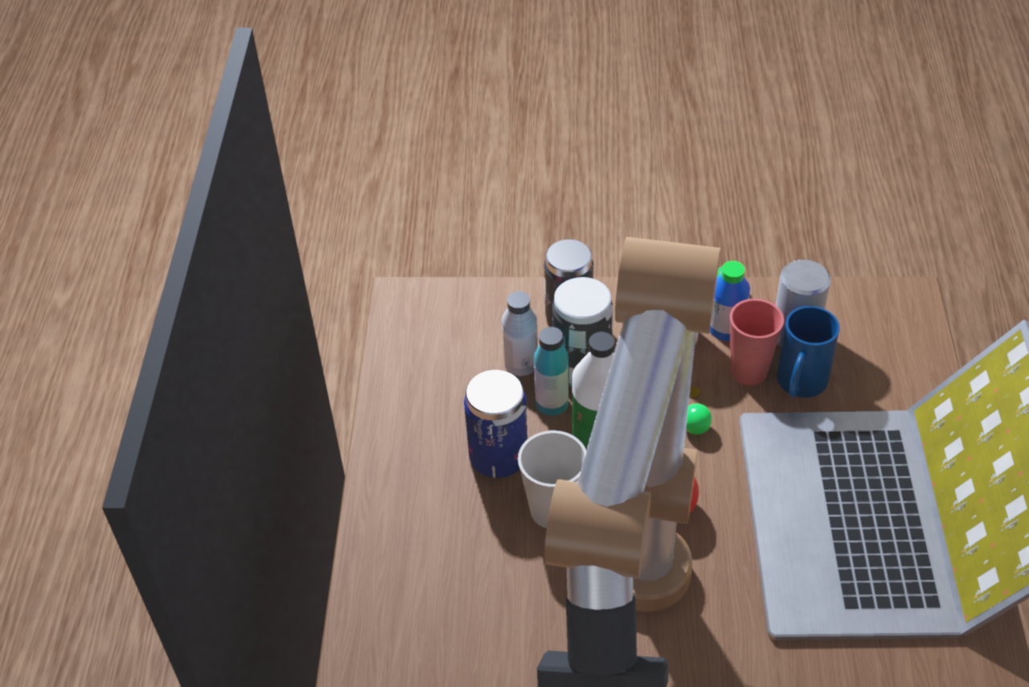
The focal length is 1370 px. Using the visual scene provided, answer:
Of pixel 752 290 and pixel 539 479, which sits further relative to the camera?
pixel 752 290

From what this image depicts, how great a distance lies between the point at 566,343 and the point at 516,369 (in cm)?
10.6

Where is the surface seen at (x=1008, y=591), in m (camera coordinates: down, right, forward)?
(0.278, 0.555, 1.542)

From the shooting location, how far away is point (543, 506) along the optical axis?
166.6cm

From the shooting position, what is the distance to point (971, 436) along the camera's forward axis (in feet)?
5.514

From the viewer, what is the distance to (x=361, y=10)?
3637mm

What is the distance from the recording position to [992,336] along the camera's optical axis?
2801mm

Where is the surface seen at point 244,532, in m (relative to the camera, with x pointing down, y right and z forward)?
(0.230, -0.329, 1.675)

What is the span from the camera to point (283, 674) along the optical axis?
1898 mm

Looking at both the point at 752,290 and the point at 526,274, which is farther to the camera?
the point at 526,274

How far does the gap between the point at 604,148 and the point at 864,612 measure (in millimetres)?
1813

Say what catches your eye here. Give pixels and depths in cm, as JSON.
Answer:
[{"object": "ball", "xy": [698, 419], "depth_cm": 177.4}, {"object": "jar", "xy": [495, 422], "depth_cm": 167.9}]

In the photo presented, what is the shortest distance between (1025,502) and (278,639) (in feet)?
3.207

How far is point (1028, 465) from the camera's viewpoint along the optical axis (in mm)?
1582

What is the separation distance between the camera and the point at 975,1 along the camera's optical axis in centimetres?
357.8

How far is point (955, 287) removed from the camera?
2.896m

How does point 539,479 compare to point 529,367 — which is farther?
point 529,367

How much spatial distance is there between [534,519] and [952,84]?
2.118 metres
